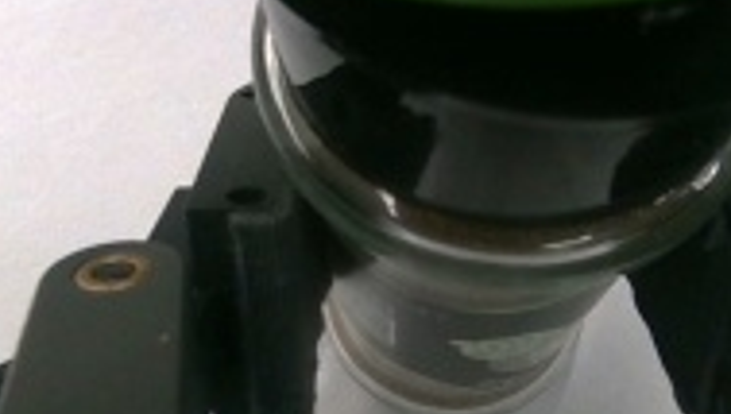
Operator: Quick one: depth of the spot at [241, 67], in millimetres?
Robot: 160 mm
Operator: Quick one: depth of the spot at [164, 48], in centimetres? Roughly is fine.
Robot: 16 cm
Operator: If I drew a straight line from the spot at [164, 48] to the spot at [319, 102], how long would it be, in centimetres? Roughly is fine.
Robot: 11 cm
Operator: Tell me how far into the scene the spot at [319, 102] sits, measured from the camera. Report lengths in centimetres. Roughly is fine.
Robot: 6 cm
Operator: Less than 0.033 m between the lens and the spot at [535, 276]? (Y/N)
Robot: N
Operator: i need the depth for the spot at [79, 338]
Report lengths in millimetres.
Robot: 63 mm
